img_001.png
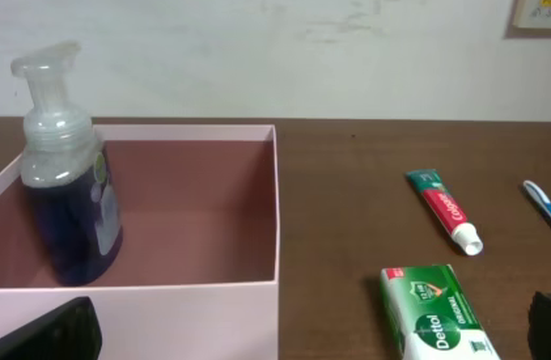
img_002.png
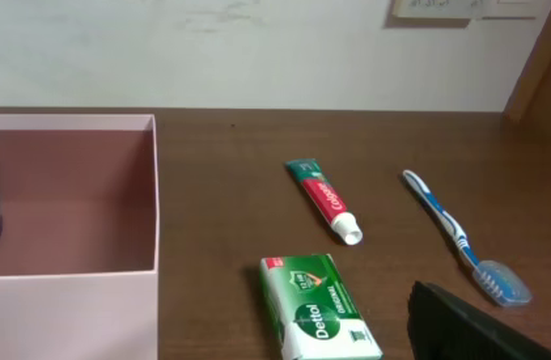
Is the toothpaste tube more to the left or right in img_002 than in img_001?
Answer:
left
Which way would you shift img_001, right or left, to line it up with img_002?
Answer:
left
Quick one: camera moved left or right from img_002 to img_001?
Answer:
left
